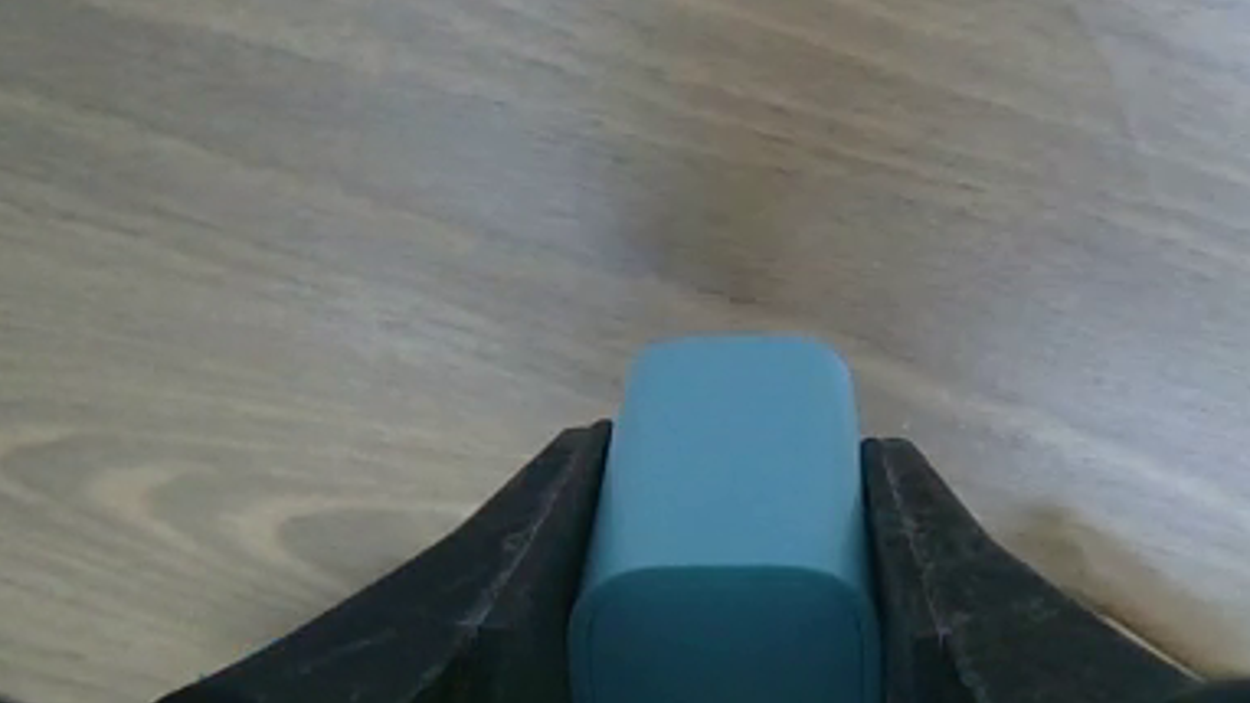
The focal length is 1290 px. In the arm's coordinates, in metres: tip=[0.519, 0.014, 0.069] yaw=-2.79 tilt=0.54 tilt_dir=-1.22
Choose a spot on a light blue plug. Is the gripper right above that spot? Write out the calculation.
Light blue plug: pixel (728, 655)
Spot straight below the gripper: (741, 455)
Gap right in the image ≈ 0.001 m
Gap up in the image ≈ -0.001 m
Image right, in the arm's axes = (cos(yaw), sin(yaw)) = (cos(-2.79), sin(-2.79)) = (-0.939, -0.344)
Image up, in the arm's axes = (-sin(yaw), cos(yaw)) = (0.344, -0.939)
Move = gap right × image right + gap up × image up = 0.001 × (-0.939, -0.344) + (-0.001) × (0.344, -0.939) = (-0.001, 0.001) m
Goal = tip + move = (0.519, 0.014) + (-0.001, 0.001) = (0.518, 0.015) m
Distance to move = √((-0.001)² + 0.001²) = 0.001 m
Lined up (within 0.02 m)? 0.001 < 0.02, so yes
